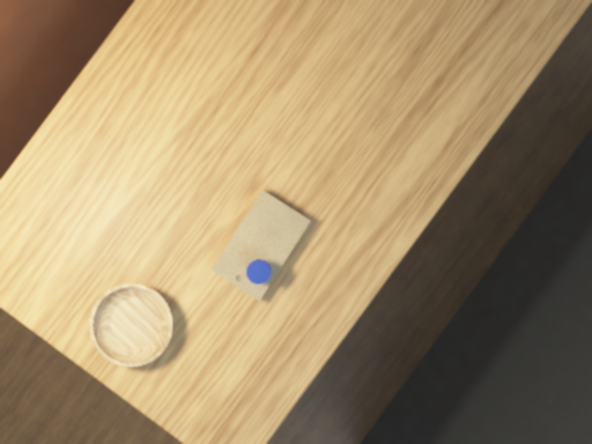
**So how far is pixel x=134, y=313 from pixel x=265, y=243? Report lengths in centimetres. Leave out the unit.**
22.7

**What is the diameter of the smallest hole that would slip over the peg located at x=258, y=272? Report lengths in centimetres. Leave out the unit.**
3.6

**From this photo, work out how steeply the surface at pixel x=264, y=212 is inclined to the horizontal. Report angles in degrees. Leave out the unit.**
0

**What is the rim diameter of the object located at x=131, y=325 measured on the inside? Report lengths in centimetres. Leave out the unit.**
11.4

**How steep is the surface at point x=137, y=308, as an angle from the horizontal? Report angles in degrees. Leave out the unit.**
0

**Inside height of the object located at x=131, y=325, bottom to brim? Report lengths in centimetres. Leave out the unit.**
2.7

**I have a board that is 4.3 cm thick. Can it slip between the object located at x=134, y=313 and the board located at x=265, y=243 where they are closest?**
yes

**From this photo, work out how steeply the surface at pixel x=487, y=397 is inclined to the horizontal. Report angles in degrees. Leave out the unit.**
90

